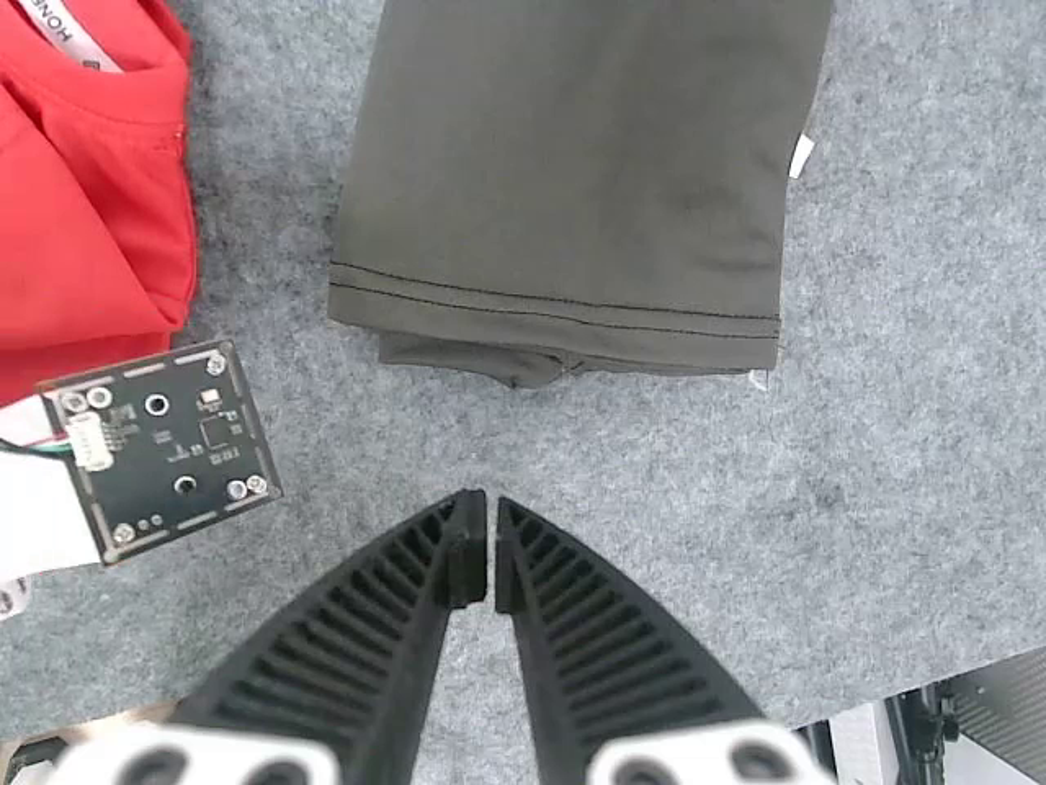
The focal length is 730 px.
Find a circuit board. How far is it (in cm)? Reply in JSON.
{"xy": [156, 450], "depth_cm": 15.3}
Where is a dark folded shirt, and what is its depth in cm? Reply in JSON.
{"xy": [572, 164], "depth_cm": 25.3}
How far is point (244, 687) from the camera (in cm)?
8.4
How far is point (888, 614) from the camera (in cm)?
33.1
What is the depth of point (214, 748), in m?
0.072
